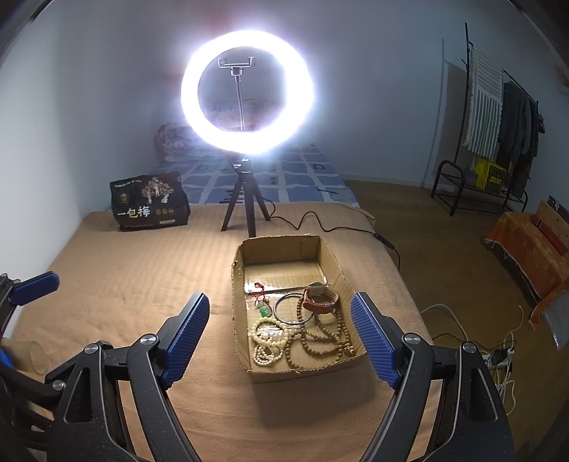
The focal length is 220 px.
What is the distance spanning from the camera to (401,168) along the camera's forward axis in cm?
169.6

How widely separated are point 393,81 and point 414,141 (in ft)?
1.859

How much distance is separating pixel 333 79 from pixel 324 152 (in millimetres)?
610

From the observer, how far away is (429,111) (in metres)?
1.343

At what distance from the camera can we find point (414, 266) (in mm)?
898

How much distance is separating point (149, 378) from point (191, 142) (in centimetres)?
124.8

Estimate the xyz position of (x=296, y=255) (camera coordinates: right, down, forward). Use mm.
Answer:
(34, 40, 450)

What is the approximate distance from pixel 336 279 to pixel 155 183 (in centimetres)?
50.0

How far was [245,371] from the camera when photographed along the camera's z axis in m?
0.267

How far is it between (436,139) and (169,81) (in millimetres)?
2220

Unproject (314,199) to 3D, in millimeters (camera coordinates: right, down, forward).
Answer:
(117, -124, 729)

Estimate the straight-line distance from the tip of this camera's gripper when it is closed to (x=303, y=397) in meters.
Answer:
0.212

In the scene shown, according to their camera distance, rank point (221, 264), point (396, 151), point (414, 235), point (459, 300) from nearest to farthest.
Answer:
point (221, 264), point (459, 300), point (414, 235), point (396, 151)

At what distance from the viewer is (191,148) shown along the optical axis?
108.4 centimetres

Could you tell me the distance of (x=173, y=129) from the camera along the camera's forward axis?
1.002 metres

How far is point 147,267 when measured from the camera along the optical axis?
0.429 meters

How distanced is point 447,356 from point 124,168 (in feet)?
3.803

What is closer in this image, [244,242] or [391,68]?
[244,242]

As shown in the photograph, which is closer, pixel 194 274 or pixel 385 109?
pixel 194 274

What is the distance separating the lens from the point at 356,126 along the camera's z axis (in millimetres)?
1507

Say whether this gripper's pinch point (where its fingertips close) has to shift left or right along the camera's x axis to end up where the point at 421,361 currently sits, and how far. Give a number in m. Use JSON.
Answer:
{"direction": "right", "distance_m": 0.052}

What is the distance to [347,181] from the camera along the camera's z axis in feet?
5.660

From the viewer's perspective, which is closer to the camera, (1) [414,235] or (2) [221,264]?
(2) [221,264]

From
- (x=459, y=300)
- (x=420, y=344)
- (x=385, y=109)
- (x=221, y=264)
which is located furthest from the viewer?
(x=385, y=109)

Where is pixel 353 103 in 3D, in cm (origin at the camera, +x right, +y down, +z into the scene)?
(56.7, -102.8, 139.7)

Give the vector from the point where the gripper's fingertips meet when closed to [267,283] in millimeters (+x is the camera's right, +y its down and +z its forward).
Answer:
(-24, 51, 269)

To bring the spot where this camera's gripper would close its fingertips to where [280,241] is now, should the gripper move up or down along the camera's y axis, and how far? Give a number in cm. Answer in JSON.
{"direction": "up", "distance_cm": 2.5}
